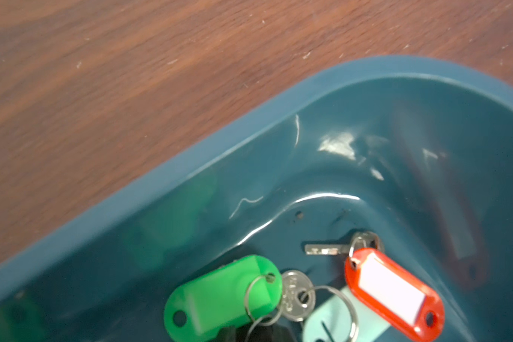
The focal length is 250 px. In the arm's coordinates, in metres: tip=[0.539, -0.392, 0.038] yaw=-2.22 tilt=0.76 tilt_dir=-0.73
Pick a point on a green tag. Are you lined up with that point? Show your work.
Green tag: at (204, 306)
Spot straight below the gripper: (248, 330)
Gap right in the picture ~ -0.016 m
Gap up in the picture ~ 0.008 m
Picture right, in the arm's axes = (cos(yaw), sin(yaw)) = (cos(-2.22), sin(-2.22)) = (-0.605, -0.797)
Picture up, in the arm's axes = (-sin(yaw), cos(yaw)) = (0.797, -0.605)
Move = gap right * picture right + gap up * picture up = -0.016 * (-0.605, -0.797) + 0.008 * (0.797, -0.605) = (0.016, 0.008) m
New position = tip + move = (0.539, -0.392) + (0.016, 0.008) = (0.555, -0.384) m
Length of the move = sqrt(0.016**2 + 0.008**2) = 0.018 m
Lined up (within 0.02 m)? 0.018 < 0.02, so yes
